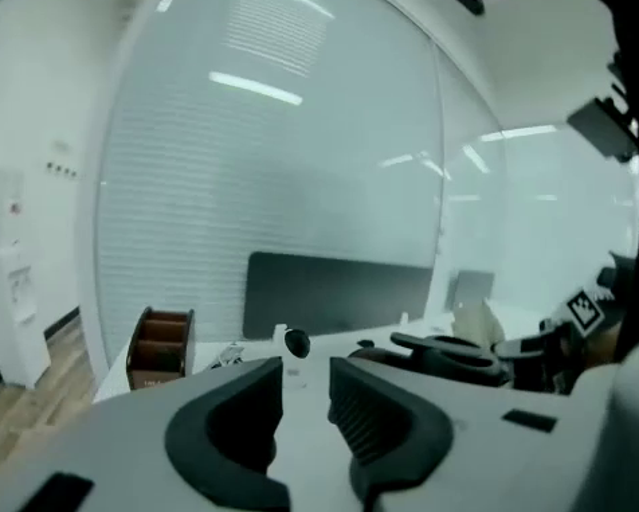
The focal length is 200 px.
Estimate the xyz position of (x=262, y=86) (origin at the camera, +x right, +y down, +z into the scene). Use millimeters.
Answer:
(-150, -472, 454)

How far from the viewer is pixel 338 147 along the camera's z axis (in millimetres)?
602

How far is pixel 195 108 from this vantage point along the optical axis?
385 mm

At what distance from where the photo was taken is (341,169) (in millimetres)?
620

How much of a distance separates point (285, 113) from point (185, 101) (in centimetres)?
26.7

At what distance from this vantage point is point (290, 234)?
574mm

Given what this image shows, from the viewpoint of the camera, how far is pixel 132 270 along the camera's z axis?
14.63 inches

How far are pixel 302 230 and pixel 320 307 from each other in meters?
0.234

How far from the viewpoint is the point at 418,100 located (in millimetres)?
755

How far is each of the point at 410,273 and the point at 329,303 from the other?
0.388m

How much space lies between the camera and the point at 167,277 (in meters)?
0.420

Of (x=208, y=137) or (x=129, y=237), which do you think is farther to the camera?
(x=208, y=137)

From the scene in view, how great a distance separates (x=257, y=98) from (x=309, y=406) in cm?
73.9

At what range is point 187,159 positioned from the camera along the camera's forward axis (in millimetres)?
404

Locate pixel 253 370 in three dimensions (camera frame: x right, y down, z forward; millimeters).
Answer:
(-33, 59, 91)

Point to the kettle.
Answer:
(453, 355)

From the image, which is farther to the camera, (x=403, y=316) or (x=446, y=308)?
(x=446, y=308)

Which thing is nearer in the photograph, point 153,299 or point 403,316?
point 153,299
